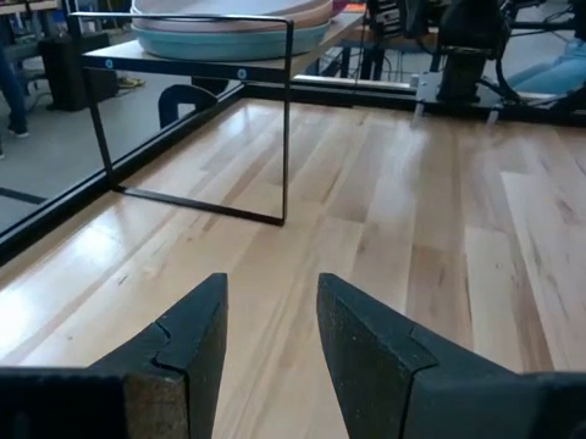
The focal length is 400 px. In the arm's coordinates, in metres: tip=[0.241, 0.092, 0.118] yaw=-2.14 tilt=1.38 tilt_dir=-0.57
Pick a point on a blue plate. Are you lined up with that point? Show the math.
Blue plate: at (210, 46)
Where the gripper would land if lowered vertically: below the picture
Offset right in the picture ≈ -0.033 m
Offset up in the picture ≈ 0.248 m
Picture right, in the arm's axes = (cos(yaw), sin(yaw)) = (cos(-2.14), sin(-2.14)) = (-0.539, -0.842)
Picture up, in the arm's axes = (-sin(yaw), cos(yaw)) = (0.842, -0.539)
Move = offset right · picture right + offset up · picture up = -0.033 · (-0.539, -0.842) + 0.248 · (0.842, -0.539) = (0.227, -0.106) m
Target = tip + move = (0.241, 0.092) + (0.227, -0.106) = (0.468, -0.014) m
Length of the move = √(0.227² + (-0.106)²) = 0.251 m
Lined up (within 0.02 m)? 0.251 ≥ 0.02, so no
